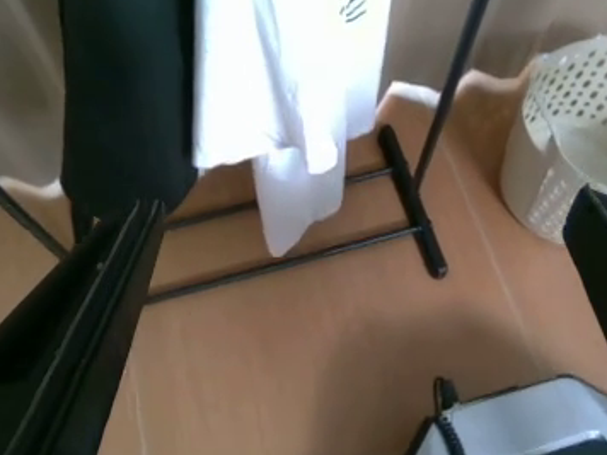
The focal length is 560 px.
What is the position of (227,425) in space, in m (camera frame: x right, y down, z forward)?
(-0.157, 0.413, 1.151)

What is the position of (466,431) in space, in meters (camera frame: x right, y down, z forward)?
(0.272, 0.343, 0.909)

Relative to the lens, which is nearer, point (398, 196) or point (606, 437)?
point (606, 437)

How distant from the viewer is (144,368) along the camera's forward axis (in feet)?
3.928

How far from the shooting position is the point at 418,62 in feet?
4.319

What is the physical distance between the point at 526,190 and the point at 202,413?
0.837 metres

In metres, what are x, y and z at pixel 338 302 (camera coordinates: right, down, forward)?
(0.078, 0.168, 1.234)

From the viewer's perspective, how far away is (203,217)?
131.6 centimetres

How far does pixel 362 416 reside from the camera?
3.727ft

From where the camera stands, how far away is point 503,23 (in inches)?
49.00

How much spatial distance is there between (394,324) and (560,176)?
0.458 metres

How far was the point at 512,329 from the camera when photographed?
1194 mm

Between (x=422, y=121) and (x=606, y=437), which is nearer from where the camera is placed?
(x=606, y=437)

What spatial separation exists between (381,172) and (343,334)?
408 mm

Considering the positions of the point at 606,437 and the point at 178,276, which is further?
the point at 178,276

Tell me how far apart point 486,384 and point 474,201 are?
0.433m

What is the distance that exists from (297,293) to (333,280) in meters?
0.087

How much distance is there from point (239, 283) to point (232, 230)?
5.17 inches

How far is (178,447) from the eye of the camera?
1.143m

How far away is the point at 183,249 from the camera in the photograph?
1.299 m

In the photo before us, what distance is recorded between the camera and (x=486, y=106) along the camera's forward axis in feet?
4.766
